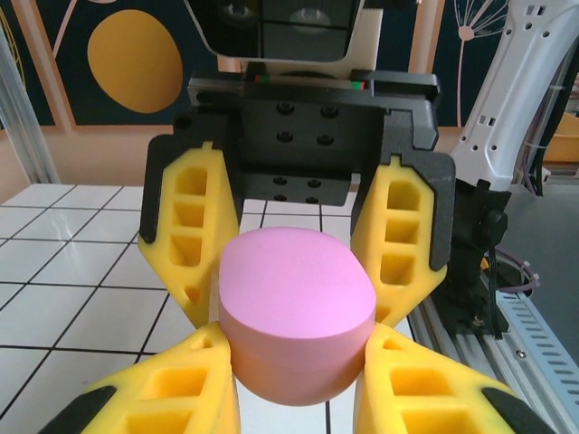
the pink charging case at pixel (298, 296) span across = 3.5 cm.
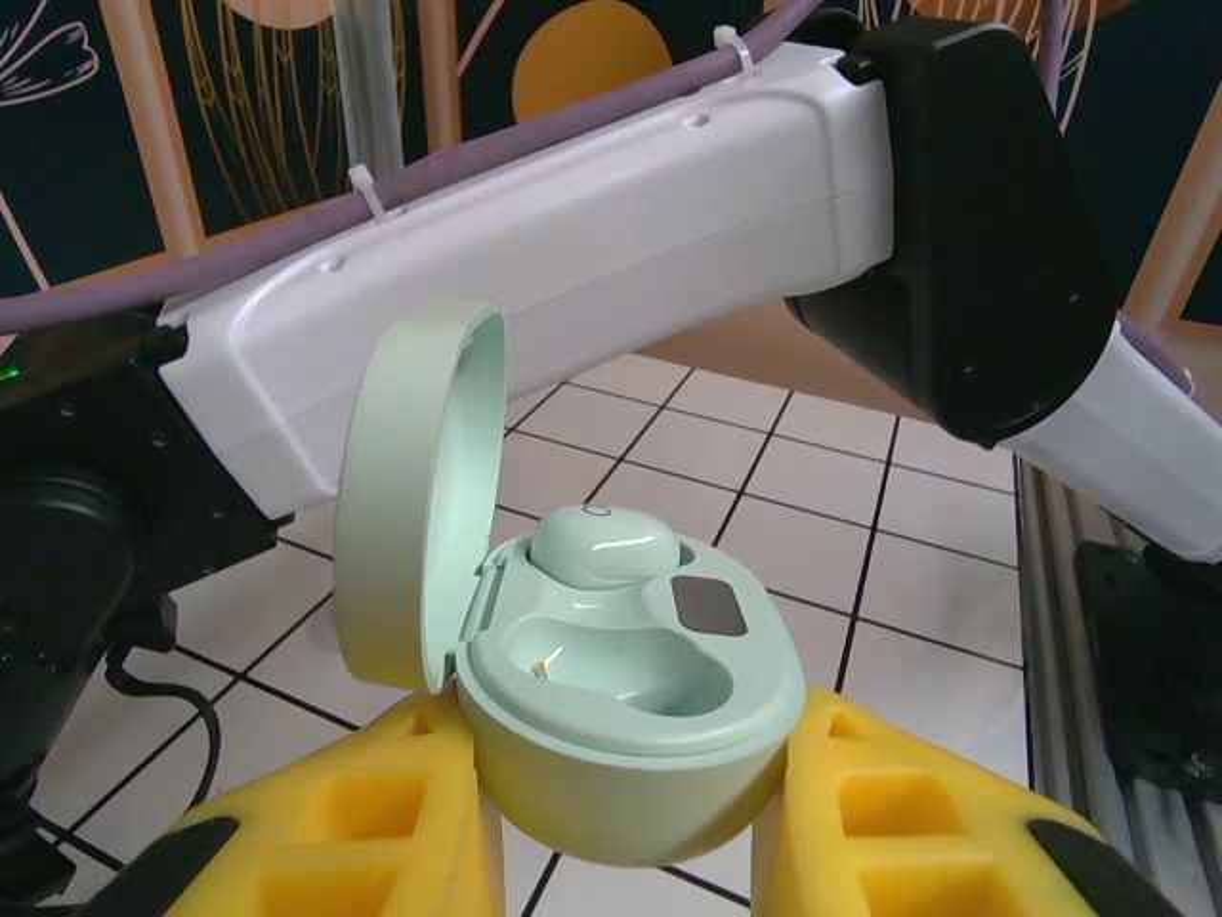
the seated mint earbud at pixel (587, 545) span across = 1.1 cm.
